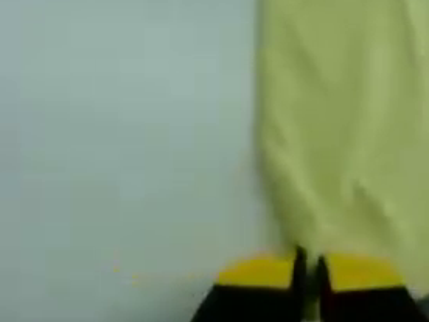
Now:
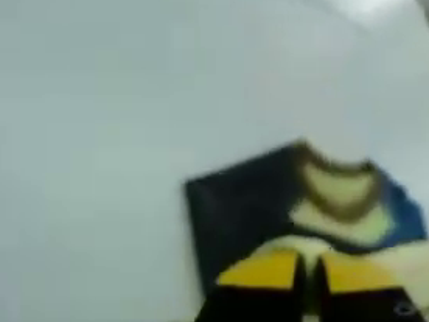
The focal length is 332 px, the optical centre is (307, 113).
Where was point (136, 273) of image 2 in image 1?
out of view
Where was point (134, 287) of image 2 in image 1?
out of view
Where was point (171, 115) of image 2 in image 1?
out of view
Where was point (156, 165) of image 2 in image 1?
out of view
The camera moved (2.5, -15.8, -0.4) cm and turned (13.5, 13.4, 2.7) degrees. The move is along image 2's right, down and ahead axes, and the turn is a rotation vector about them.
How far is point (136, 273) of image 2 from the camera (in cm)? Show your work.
Same point in image 1: out of view, so can't triangulate
Estimated depth: about 15.8 cm
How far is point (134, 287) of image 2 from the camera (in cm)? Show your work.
Same point in image 1: out of view, so can't triangulate
Estimated depth: about 15.3 cm
